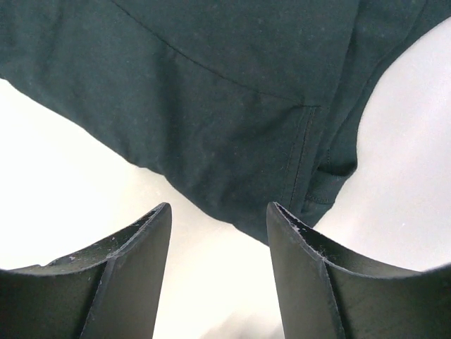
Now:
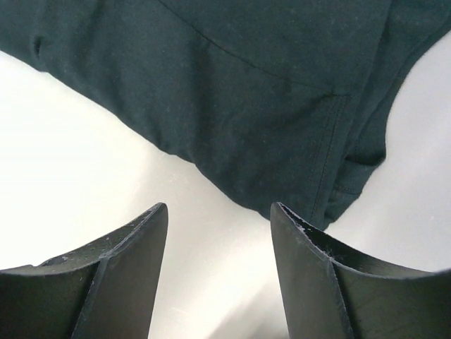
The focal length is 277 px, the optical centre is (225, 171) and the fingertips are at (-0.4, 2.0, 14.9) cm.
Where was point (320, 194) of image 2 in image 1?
[292, 206]
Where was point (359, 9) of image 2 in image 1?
[325, 20]
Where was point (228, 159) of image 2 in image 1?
[199, 172]
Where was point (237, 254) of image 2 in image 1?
[212, 266]
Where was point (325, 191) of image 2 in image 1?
[297, 202]
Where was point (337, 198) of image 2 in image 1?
[310, 209]
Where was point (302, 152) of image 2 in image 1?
[274, 164]
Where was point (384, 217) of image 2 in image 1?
[357, 226]
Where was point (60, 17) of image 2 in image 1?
[19, 26]
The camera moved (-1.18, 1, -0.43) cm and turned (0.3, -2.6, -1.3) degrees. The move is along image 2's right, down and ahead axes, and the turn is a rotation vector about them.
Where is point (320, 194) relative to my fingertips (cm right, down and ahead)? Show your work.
In image 1: (292, 206)
Lens distortion: small
Without the rotation = (292, 206) rotated by (-0.3, 2.6, 1.3) degrees = (305, 210)
Disparity in y = 210 - 194 = 16 px
Pixels from centre = 210 - 171 = 39 px
Depth = (focal length * move down - pixels from centre * move ahead) / disparity = (277 * 1 - 39 * (-0.43)) / 16 = (277 - (-16.77)) / 16 = 293.77 / 16 = 18.4 cm
Right of the camera = (x - centre x) * depth / focal length = (320 - 225) * 18.4 / 277 = 6.3 cm
Down from the camera = (y - centre y) * depth / focal length = (194 - 171) * 18.4 / 277 = 1.5 cm
Offset = (right, down, depth) - fingertips = (6.3, 1.5, 18.4) - (-0.4, 2.0, 14.9) = (6.7, -0.5, 3.5) cm
Would closing now pinch that exact spot? no
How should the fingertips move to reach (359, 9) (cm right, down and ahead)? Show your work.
In image 1: (325, 20)
Lens distortion: small, but the shift is too small to rely on once the turn is undone
Depth ~ 16.9 cm
Right of the camera ~ 8.3 cm
Down from the camera ~ -10.0 cm
Offset = (right, down, depth) - fingertips = (8.3, -10.0, 16.9) - (-0.4, 2.0, 14.9) = (8.7, -12.0, 2.0) cm
Would closing now pinch that exact spot? no
